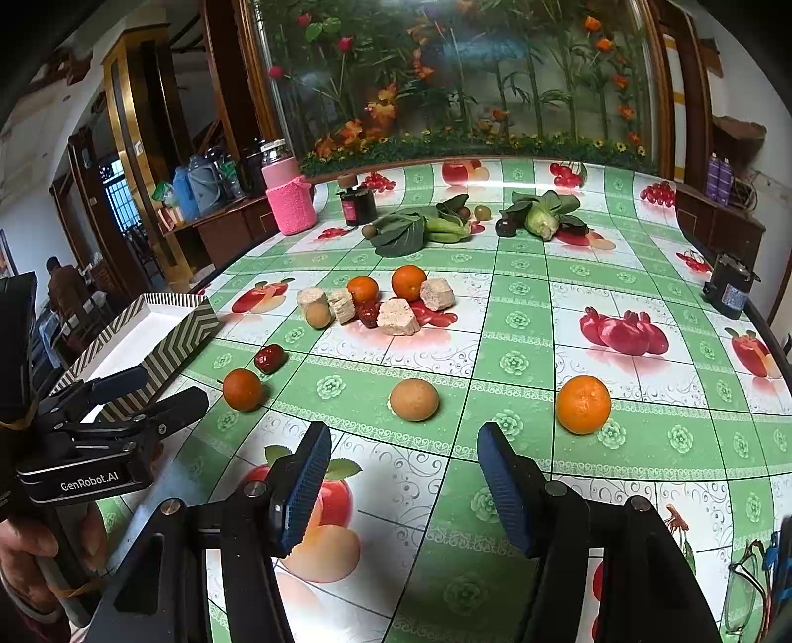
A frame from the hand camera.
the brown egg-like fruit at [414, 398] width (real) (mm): 29
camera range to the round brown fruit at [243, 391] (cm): 19.9
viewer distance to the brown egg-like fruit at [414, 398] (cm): 17.4
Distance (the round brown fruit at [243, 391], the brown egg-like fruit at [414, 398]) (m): 0.123
